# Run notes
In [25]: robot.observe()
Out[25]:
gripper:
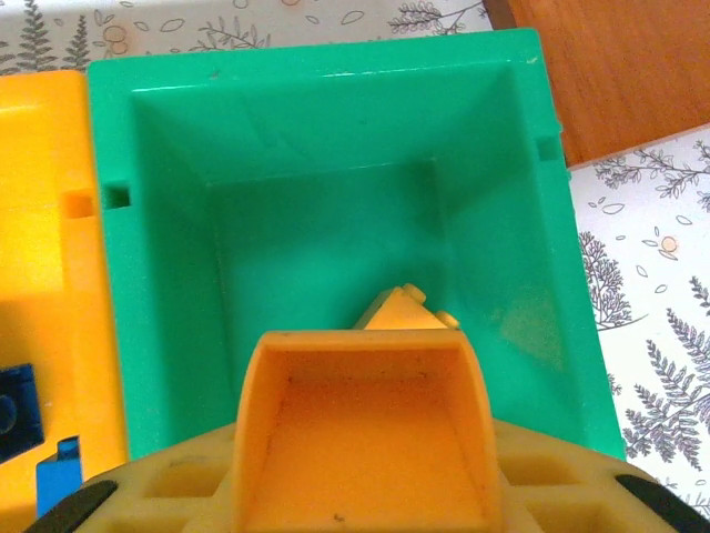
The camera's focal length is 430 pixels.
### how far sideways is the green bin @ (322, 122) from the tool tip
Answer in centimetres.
left by 1.2 cm

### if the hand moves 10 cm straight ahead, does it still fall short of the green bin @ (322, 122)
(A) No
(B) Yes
(A)

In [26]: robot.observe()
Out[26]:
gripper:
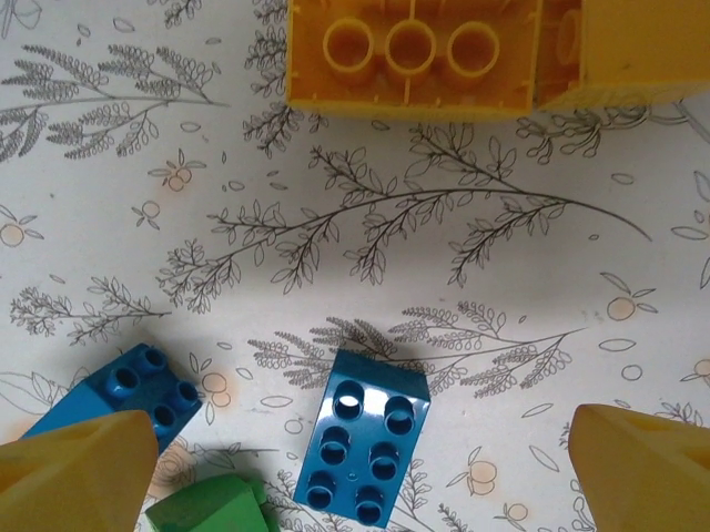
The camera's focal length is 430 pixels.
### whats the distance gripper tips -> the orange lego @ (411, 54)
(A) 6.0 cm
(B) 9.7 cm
(B)

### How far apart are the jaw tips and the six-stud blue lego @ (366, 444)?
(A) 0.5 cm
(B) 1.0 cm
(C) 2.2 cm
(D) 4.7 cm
(D)

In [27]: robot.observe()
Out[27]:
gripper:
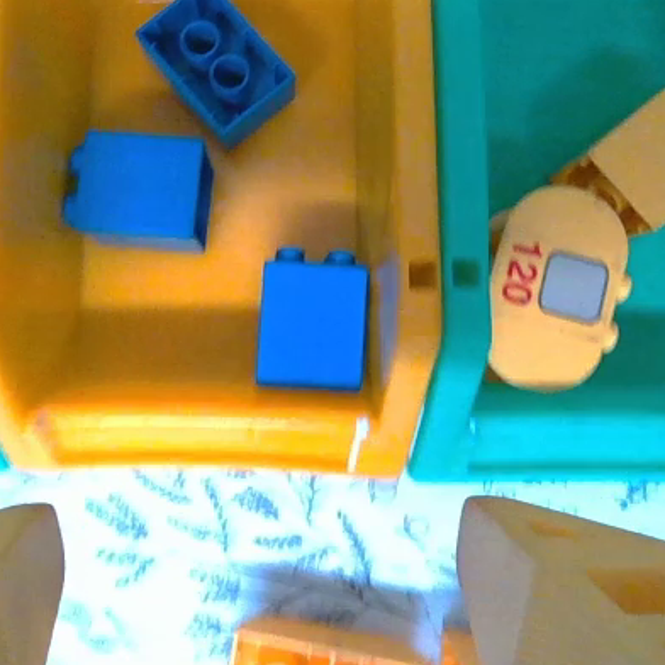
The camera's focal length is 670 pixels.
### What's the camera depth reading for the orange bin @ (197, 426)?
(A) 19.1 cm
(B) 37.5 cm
(A)

